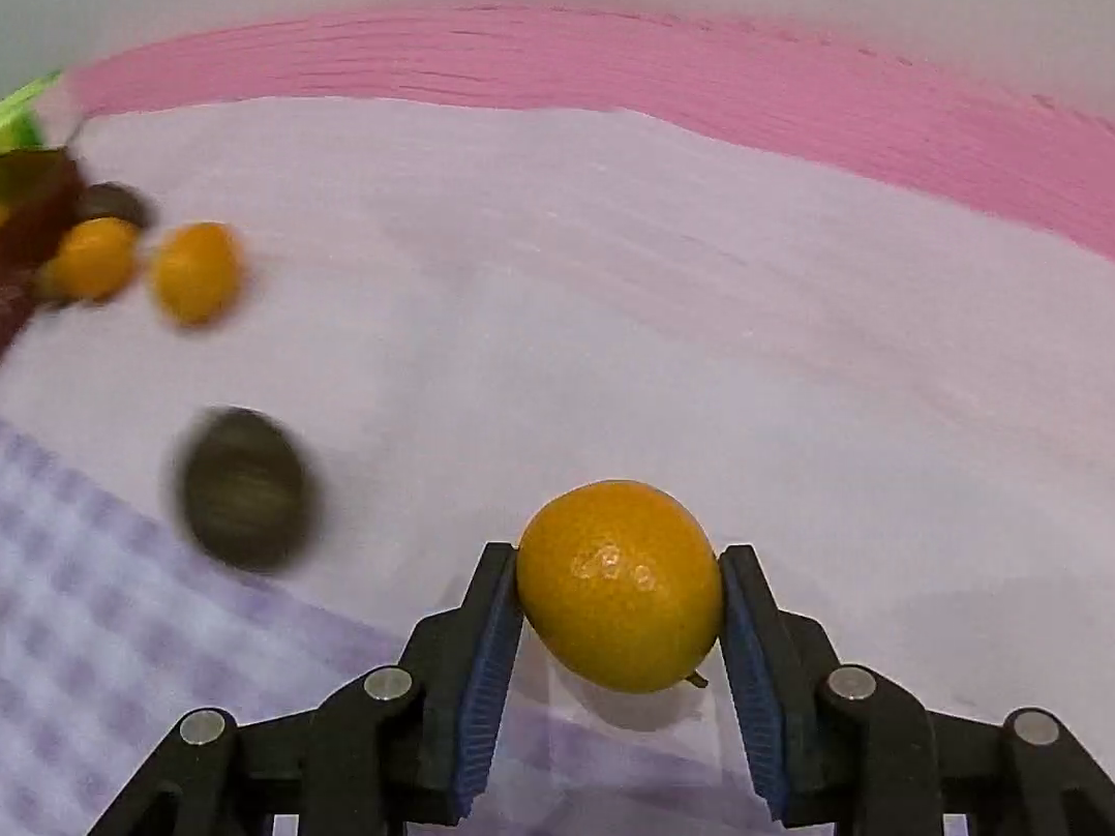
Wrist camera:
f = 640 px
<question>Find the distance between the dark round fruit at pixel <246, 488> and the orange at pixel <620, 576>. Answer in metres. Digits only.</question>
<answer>0.104</answer>
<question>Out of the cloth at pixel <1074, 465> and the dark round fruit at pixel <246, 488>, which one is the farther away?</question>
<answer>cloth</answer>
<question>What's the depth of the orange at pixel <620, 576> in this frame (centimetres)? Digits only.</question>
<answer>9.9</answer>
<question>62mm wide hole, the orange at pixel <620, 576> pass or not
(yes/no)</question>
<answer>Yes</answer>
